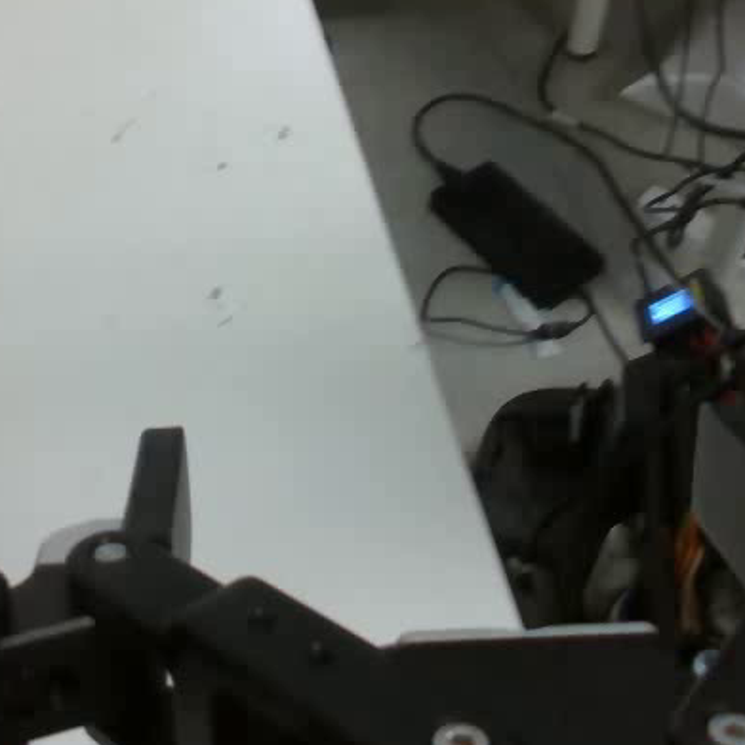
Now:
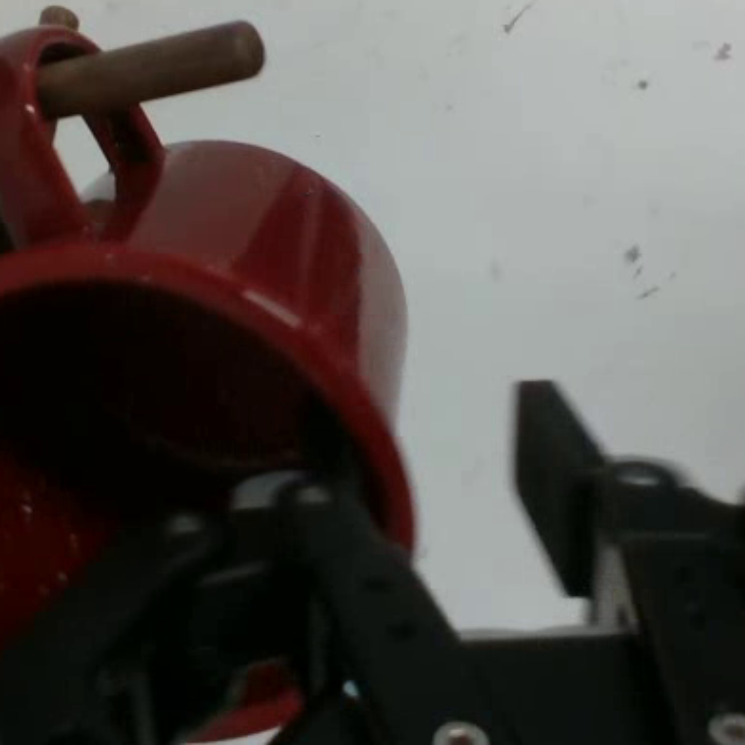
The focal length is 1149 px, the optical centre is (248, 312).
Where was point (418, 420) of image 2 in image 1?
[47, 444]
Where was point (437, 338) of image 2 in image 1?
[62, 380]
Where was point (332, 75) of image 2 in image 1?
out of view
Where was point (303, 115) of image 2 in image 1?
out of view
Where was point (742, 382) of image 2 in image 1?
[298, 374]
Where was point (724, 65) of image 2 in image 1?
[285, 142]
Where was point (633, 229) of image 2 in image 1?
[216, 274]
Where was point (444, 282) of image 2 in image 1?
[68, 337]
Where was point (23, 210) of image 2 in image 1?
out of view
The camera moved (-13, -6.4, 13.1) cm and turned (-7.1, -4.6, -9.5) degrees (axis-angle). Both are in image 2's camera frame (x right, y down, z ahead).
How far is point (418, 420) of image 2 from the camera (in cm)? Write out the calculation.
Same point in image 1: (47, 444)
Lens distortion: small
With the camera's turn undone = (47, 444) rotated by (7.1, 4.6, 9.5) degrees = (134, 274)
Parallax in x = 134 - 418 = -284 px
Pixels from centre = 134 - 248 = -114 px
Depth = (focal length · move right - pixels from centre · move ahead) / parallax = (1149 · (-13) - (-114) · 13.1) / (-284) = (-14937 - (-1493.4)) / (-284) = -13443.6 / (-284) = 47.3 cm
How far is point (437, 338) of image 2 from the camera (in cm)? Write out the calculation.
Same point in image 1: (62, 380)
Lens distortion: small
With the camera's turn undone = (62, 380) rotated by (7.1, 4.6, 9.5) degrees = (158, 214)
Parallax in x = 158 - 437 = -279 px
Pixels from centre = 158 - 248 = -90 px
Depth = (focal length · move right - pixels from centre · move ahead) / parallax = (1149 · (-13) - (-90) · 13.1) / (-279) = (-14937 - (-1179)) / (-279) = -13758 / (-279) = 49.3 cm
